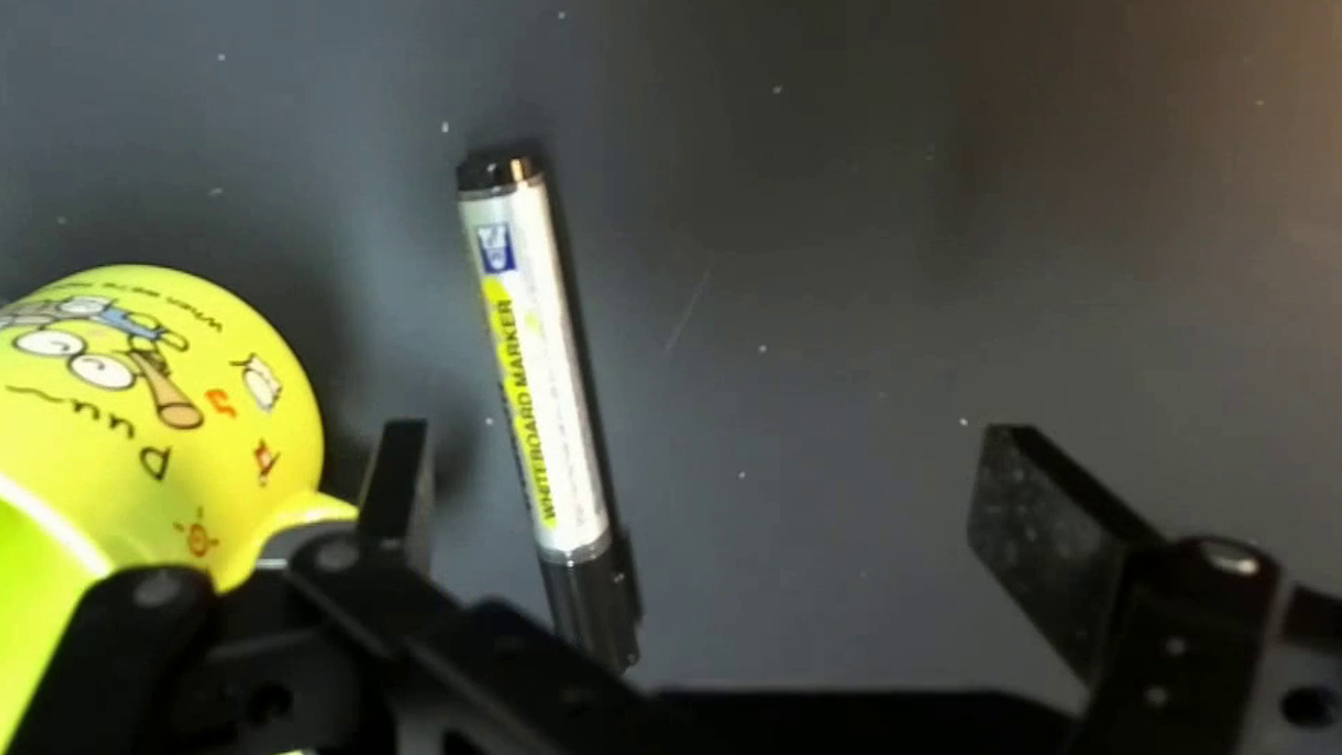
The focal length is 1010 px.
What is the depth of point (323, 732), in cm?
11.6
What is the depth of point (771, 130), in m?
0.212
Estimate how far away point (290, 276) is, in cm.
23.2
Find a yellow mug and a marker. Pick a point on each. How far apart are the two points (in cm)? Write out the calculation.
Yellow mug: at (86, 461), depth ≈ 16.7 cm
Marker: at (537, 378), depth ≈ 22.1 cm
Offset in the image plane ≈ 7.6 cm
Depth offset = 22.1 - 16.7 = 5.4 cm
Distance = √(offset in the image plane² + depth offset²) = √(7.6² + 5.4²) = 9.3 cm
